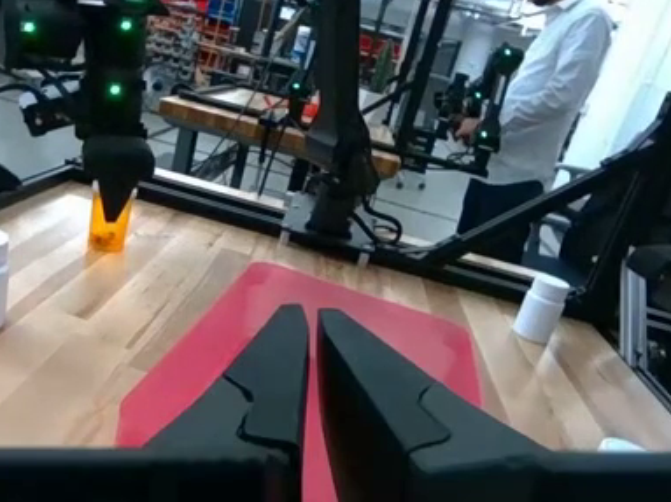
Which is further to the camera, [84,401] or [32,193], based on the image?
[32,193]

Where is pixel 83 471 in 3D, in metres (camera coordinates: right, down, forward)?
(-0.016, 0.014, 0.034)

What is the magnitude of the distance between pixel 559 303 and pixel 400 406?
0.627 metres

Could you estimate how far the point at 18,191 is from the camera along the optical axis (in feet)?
2.030

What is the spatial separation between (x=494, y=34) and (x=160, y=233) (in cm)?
358.8

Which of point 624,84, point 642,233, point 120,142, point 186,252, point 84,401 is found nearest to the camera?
point 84,401

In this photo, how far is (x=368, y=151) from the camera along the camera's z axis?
2.414 ft

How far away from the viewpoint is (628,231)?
29.40 inches

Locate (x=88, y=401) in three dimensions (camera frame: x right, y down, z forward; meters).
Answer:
(-0.162, 0.099, 0.356)

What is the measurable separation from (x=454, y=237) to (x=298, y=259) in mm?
213

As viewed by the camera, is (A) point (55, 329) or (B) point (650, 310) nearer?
(A) point (55, 329)

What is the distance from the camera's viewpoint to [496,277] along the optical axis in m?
0.782

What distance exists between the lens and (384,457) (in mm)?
68

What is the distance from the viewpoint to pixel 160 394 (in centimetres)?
29.1

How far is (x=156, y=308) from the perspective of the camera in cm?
49.3

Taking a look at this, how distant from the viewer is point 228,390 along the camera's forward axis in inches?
2.82

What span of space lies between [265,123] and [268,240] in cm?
99.2

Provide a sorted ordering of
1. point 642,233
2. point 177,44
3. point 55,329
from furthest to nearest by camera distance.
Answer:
point 177,44 > point 642,233 > point 55,329

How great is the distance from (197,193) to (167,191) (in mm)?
46

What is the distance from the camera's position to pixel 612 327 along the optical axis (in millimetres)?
754

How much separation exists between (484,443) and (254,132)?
1654mm

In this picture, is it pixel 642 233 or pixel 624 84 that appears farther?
pixel 624 84

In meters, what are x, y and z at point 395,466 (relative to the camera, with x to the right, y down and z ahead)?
(0.006, 0.024, 0.065)
